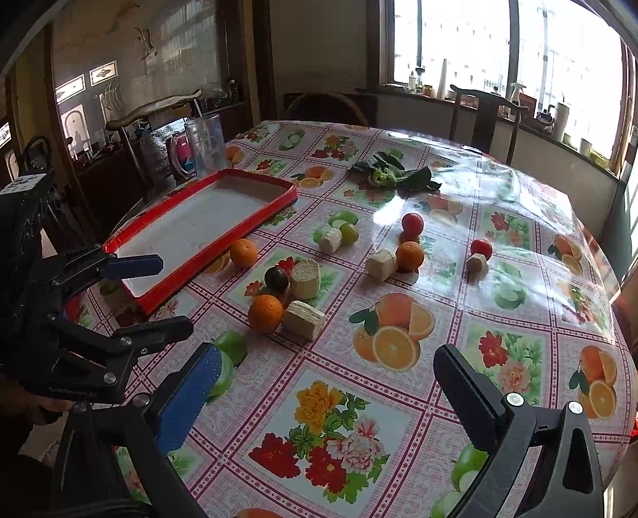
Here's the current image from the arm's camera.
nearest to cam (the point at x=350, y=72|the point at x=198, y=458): point at x=198, y=458
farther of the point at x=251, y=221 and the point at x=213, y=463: point at x=251, y=221
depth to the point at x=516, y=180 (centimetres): 41
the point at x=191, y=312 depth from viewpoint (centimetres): 26
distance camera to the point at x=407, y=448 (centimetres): 15
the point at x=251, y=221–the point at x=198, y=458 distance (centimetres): 29
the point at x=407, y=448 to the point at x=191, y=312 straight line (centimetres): 25
